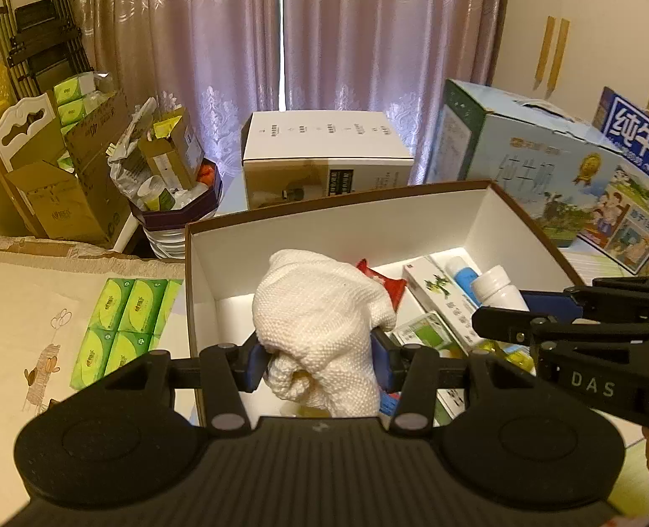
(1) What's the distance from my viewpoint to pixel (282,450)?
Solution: Approx. 5.3 cm
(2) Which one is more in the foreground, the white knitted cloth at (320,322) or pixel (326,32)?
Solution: The white knitted cloth at (320,322)
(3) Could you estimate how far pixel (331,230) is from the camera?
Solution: Approx. 31.3 cm
